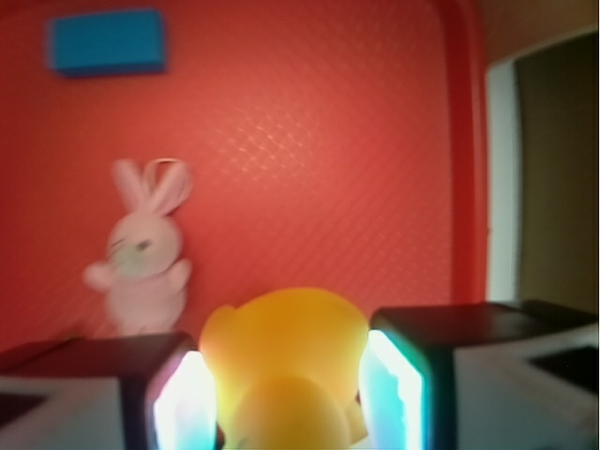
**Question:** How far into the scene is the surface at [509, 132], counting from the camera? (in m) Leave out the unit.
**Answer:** 0.205

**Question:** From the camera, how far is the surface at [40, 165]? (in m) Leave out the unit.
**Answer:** 0.164

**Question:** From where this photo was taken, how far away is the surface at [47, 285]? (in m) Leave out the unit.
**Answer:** 0.176

